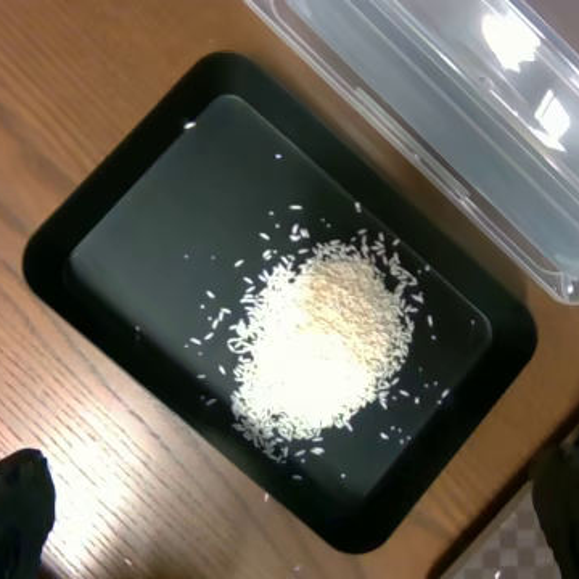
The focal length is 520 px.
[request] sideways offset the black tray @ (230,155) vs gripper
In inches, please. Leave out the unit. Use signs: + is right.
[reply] -1.6
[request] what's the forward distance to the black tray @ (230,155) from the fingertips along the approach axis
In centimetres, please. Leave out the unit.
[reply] 28.2
